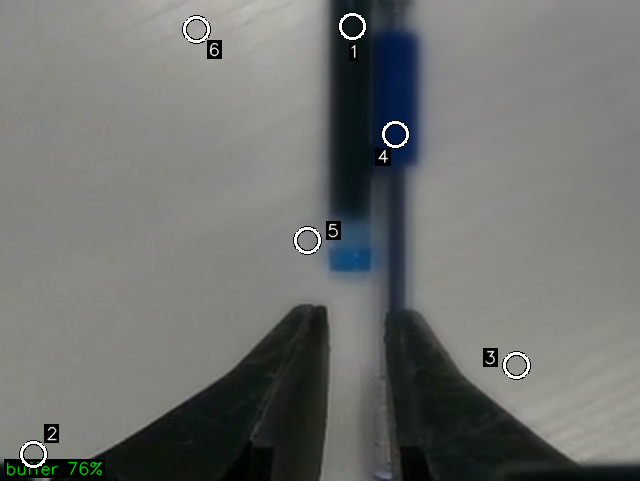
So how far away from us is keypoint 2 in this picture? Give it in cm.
18.8 cm
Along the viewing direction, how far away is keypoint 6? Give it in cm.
18.7 cm
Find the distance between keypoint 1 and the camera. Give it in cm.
18.3 cm
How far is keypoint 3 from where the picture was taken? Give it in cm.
19.1 cm
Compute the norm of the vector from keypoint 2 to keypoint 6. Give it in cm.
9.9 cm
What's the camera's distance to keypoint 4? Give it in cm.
18.3 cm
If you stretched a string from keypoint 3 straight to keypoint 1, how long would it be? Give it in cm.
8.4 cm
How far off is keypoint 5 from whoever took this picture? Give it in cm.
18.8 cm
